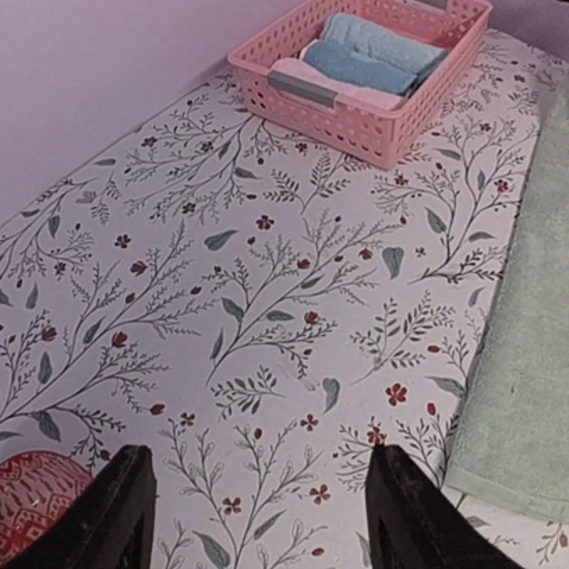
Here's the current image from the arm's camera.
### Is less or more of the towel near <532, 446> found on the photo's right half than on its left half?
more

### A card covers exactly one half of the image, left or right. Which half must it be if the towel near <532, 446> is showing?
left

